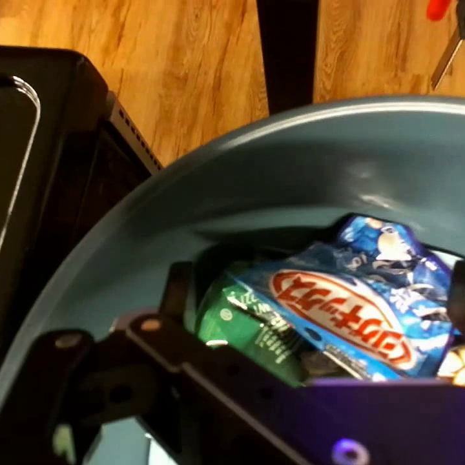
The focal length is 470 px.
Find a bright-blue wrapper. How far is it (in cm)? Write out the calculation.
Position in the image: (355, 291)
Endpoints: (312, 245), (442, 357)
Span in the image = sqrt((442 - 312)^2 + (357 - 245)^2) = 172 px
True span ≈ 7.7 cm
Depth = focal length * true span / span in the image = 470 * 7.7 / 172 = 21.0 cm
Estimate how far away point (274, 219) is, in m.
0.240
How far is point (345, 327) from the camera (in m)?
0.198
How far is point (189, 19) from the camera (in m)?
1.406
